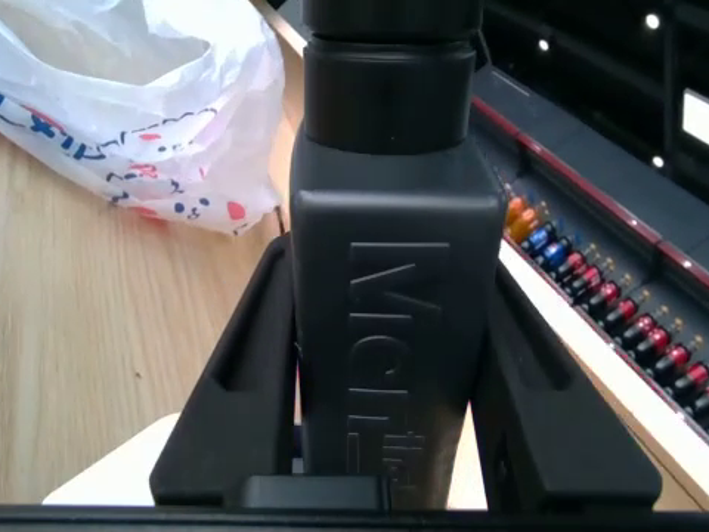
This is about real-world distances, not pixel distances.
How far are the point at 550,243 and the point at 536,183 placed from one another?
16.53 inches

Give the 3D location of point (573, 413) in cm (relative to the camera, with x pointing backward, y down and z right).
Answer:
(-7.5, 2.3, 3.4)

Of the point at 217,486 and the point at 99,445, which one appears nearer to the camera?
the point at 217,486

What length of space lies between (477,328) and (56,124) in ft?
0.783

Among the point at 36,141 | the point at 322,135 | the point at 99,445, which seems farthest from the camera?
the point at 36,141

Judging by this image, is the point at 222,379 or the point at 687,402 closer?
the point at 222,379

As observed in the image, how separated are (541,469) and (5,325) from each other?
0.581ft

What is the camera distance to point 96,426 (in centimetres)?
16.6

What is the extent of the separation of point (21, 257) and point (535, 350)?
0.198m

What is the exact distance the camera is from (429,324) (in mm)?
86

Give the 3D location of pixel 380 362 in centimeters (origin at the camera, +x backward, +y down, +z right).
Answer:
(-9.1, 1.8, 0.5)

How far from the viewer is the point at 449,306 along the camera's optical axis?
84 millimetres

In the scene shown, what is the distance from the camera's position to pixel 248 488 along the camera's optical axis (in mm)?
60

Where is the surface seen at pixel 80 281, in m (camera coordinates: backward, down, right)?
(-0.212, 0.007, -0.122)

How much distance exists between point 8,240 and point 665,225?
221.6cm

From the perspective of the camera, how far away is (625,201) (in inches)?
80.45

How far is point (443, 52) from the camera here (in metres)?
0.076

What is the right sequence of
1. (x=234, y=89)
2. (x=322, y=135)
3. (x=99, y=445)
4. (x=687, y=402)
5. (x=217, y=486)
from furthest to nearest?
(x=687, y=402), (x=234, y=89), (x=99, y=445), (x=322, y=135), (x=217, y=486)

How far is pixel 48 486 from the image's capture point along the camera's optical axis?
0.457 ft

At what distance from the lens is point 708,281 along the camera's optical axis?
1710mm

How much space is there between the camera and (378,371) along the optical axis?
0.302ft

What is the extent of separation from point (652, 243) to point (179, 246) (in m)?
1.973

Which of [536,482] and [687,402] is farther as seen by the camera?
[687,402]
